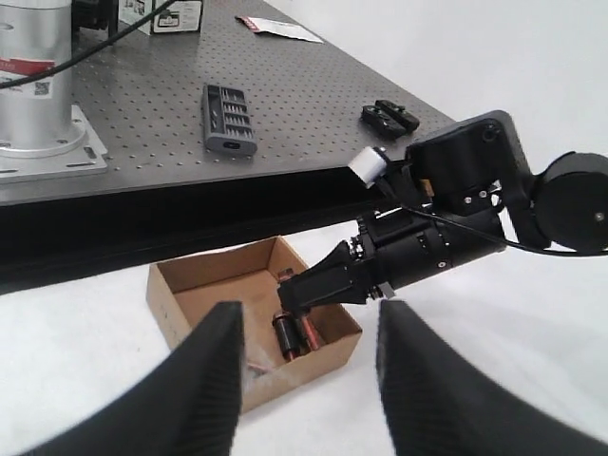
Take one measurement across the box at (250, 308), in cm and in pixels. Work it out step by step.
Physical span ~ 15.6 cm
Opposite edges: (223, 252), (290, 391)
Span in pixels = sqrt((290 - 223)**2 + (391 - 252)**2) = 154 px
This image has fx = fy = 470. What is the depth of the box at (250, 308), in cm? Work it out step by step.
Depth = focal length * physical span / span in pixels = 470 * 15.6 / 154 = 47.6 cm
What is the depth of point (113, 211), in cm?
51.9
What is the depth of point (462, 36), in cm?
95.4
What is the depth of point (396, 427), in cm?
10.2
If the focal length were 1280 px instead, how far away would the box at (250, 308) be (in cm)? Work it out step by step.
Depth = focal length * physical span / span in pixels = 1280 * 15.6 / 154 = 129.7 cm
